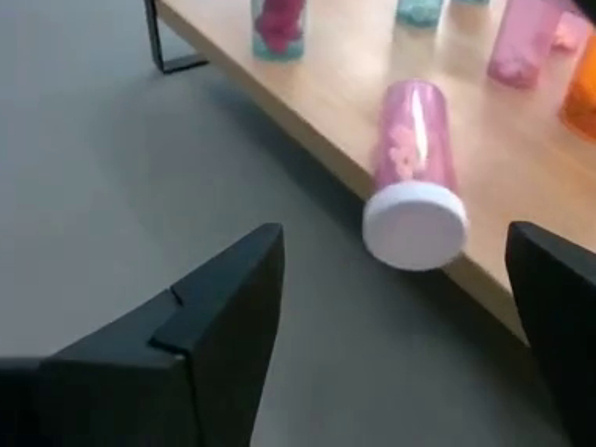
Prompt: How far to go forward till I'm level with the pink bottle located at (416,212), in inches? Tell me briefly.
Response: Close to 0.7 in.

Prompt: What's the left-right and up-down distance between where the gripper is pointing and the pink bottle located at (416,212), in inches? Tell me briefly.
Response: Go 0.1 in to the right and 0.1 in up.

